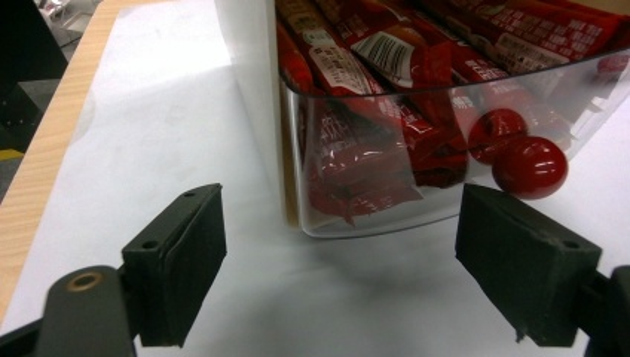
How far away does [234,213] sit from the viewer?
0.469 feet

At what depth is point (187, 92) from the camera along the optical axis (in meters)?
0.20

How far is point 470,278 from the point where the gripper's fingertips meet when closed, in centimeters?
6.0

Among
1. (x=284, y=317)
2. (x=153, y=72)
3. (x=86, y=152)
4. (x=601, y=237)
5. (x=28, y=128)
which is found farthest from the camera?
(x=28, y=128)

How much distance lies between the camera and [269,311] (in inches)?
4.56

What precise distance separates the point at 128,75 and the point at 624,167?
29.2cm

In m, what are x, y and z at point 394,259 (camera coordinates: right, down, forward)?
(0.032, 0.032, 0.129)

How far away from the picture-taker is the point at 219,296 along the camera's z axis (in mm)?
119

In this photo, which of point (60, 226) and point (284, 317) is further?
point (60, 226)

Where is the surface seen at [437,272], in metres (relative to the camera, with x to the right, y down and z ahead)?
(0.048, 0.037, 0.126)

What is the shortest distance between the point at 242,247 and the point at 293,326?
0.123 ft

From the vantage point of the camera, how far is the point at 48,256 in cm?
12.9

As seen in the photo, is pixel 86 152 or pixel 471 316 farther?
pixel 86 152

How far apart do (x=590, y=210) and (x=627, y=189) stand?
2.7cm

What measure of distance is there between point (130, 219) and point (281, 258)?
7.0cm

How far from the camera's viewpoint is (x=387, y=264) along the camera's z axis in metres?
0.13

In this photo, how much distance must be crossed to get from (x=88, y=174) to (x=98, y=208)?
0.080 feet

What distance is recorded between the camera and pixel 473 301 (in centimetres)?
11.9

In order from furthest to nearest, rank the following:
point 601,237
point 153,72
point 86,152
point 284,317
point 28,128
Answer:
point 28,128
point 153,72
point 86,152
point 601,237
point 284,317

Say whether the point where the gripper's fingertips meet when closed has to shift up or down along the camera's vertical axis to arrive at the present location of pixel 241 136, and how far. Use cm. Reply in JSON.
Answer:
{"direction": "up", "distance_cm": 3.1}

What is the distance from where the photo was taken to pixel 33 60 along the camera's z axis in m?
1.06

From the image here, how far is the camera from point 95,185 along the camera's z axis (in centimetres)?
15.2

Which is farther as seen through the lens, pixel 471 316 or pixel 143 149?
pixel 143 149

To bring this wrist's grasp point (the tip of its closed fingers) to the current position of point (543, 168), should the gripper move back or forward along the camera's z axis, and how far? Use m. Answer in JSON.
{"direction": "back", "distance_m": 0.038}

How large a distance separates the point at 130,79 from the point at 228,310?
0.17 m

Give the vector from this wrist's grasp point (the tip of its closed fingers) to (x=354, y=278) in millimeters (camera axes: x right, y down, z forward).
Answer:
(6, 31, 10)

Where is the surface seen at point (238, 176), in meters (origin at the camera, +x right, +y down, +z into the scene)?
(-0.037, -0.001, 0.157)
